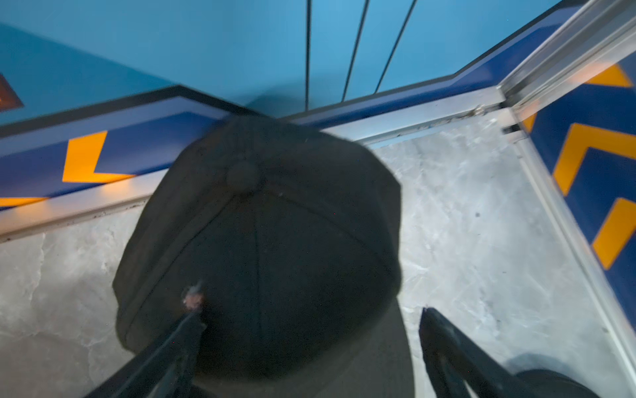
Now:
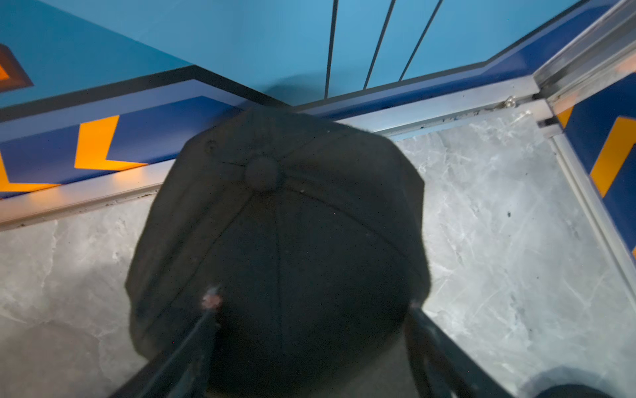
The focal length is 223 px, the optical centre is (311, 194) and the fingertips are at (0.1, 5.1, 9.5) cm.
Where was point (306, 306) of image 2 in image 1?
[281, 302]
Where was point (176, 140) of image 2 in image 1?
[164, 152]
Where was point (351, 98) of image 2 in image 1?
[331, 109]
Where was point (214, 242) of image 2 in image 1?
[196, 243]
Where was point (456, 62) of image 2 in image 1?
[427, 75]
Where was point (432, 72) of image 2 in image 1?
[406, 85]
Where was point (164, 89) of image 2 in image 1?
[151, 106]
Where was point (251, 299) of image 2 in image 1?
[232, 298]
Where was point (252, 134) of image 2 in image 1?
[236, 140]
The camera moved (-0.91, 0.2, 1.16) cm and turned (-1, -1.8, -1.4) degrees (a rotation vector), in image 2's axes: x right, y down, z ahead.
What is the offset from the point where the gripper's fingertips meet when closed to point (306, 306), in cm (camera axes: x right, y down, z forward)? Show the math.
Match in image 1: (281, 302)
Lens distortion: small
Without the rotation = (281, 302) rotated by (1, 1.8, 1.4) degrees = (286, 296)
Disparity in x = 286 − 306 = -20 px
Pixels from centre = 286 − 311 = -25 px
Depth = (focal length × move right − pixels from centre × move ahead) ÷ disparity = (223 × (-0.91) − (-25) × 1.16) ÷ (-20) = (-202.93 − (-29)) ÷ (-20) = -173.93 ÷ (-20) = 8.7 cm
Right of the camera ≈ -0.2 cm
Down from the camera ≈ 4.1 cm
From the fingertips = (right, down, depth) − fingertips = (-0.2, 4.1, 8.7) − (0.1, 5.1, 9.5) = (-0.3, -1.0, -0.8) cm
Between the fingers? maybe
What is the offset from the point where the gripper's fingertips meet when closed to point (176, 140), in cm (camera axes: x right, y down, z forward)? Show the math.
Match in image 1: (164, 152)
Lens distortion: small
Without the rotation = (164, 152) rotated by (1, 1.8, 1.4) degrees = (174, 145)
Disparity in y = 145 − 140 = 5 px, too small to triangulate
Depth by eye ≈ 20.6 cm
Right of the camera ≈ -12.4 cm
Down from the camera ≈ -4.6 cm
From the fingertips = (right, down, depth) − fingertips = (-12.4, -4.6, 20.6) − (0.1, 5.1, 9.5) = (-12.5, -9.7, 11.1) cm
Between the fingers? no
